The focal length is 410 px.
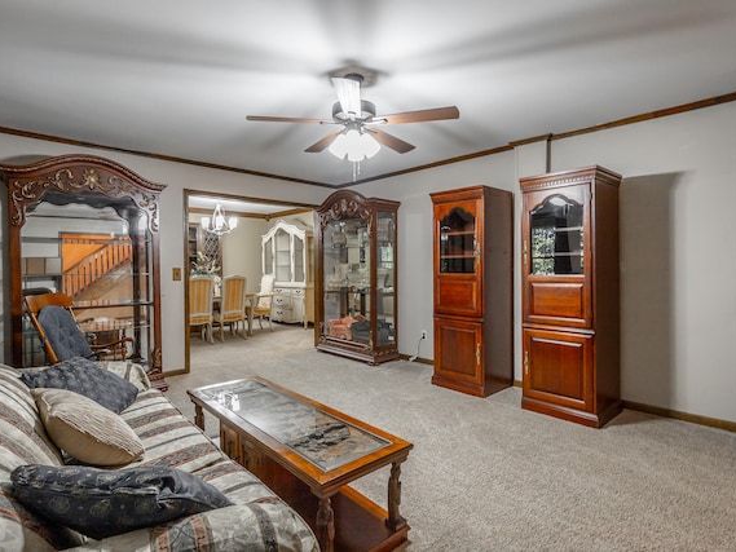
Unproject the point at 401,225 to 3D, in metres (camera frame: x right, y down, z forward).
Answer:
(0.43, -0.65, 5.29)

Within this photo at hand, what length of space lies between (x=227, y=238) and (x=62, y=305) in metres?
5.43

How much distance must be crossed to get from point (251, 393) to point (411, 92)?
2292 mm

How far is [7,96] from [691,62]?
452cm

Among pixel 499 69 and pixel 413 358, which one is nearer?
pixel 499 69

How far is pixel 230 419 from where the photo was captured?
2.10m

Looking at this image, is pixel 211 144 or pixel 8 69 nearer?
pixel 8 69

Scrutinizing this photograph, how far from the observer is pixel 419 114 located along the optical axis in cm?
242

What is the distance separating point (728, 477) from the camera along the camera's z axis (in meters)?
2.33

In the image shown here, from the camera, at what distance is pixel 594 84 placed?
9.12 feet

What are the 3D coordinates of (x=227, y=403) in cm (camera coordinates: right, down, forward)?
(-80, 73, 234)

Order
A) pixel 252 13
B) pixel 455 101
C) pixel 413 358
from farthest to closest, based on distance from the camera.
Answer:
pixel 413 358 > pixel 455 101 > pixel 252 13

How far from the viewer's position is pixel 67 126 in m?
3.52

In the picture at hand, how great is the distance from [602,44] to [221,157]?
366cm

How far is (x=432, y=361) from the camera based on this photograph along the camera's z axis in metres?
4.93

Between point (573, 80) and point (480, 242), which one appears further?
point (480, 242)

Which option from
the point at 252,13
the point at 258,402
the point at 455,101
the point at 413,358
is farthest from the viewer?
the point at 413,358

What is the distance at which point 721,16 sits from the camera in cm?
202

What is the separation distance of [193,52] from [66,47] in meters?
0.67

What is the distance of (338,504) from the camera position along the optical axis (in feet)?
6.51

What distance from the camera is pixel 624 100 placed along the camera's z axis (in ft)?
9.92

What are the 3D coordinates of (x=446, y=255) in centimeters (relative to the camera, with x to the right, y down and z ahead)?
(79, -21, 413)

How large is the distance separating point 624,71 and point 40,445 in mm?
3532
